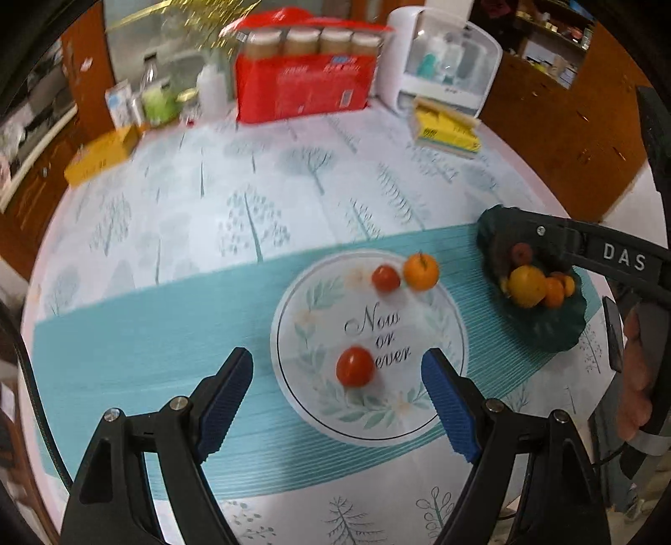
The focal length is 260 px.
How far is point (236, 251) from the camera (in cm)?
27.2
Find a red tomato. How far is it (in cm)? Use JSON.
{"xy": [355, 366], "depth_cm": 20.0}
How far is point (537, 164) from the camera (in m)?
1.28
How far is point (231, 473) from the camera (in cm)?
16.6
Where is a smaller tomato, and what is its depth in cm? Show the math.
Location: (386, 277)
Edge pixels: (377, 266), (393, 291)
Size in pixels = sqrt((393 - 377)**2 + (291 - 266)**2) = 30 px
Real size ~ 2.9 cm
Depth = focal length * real size / size in pixels = 260 * 2.9 / 30 = 25.1 cm
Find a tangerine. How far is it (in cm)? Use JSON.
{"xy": [420, 270], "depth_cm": 24.8}
